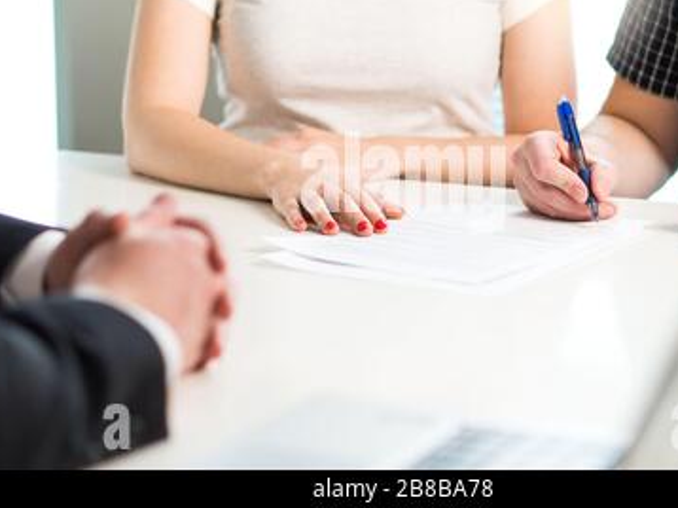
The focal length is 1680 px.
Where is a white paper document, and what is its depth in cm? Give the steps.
Pixel: (457, 249)
Endpoints: (264, 256), (639, 230)
Apparent span = sqrt((639 - 264)^2 + (256 - 230)^2) = 376 px
Real span ≈ 38.0 cm
Depth = focal length * real span / apparent span = 1680 * 38.0 / 376 = 169.8 cm
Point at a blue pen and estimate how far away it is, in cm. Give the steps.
Pixel: (576, 150)
Endpoints: (563, 99), (597, 220)
Apparent span = sqrt((597 - 563)^2 + (220 - 99)^2) = 126 px
Real span ≈ 14.2 cm
Depth = focal length * real span / apparent span = 1680 * 14.2 / 126 = 189.3 cm
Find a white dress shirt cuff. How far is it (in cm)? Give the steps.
Pixel: (146, 323)
Endpoints: (84, 285), (182, 359)
Apparent span = sqrt((182 - 84)^2 + (359 - 285)^2) = 123 px
Real span ≈ 8.9 cm
Depth = focal length * real span / apparent span = 1680 * 8.9 / 123 = 121.6 cm
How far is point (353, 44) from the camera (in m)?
2.394
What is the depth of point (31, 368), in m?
1.146
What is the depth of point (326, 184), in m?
1.829
